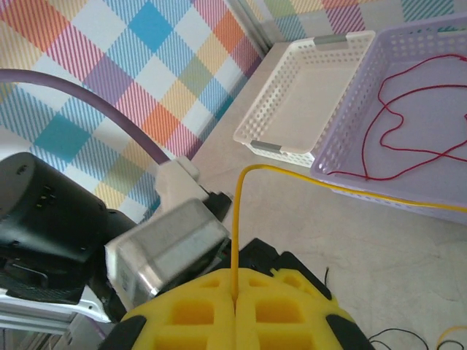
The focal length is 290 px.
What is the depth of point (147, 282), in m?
0.110
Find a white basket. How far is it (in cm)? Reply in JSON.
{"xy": [287, 119], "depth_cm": 68.0}
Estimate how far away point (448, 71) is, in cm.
50.4
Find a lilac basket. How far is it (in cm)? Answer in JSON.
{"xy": [435, 125], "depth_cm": 46.9}
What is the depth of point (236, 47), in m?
0.888
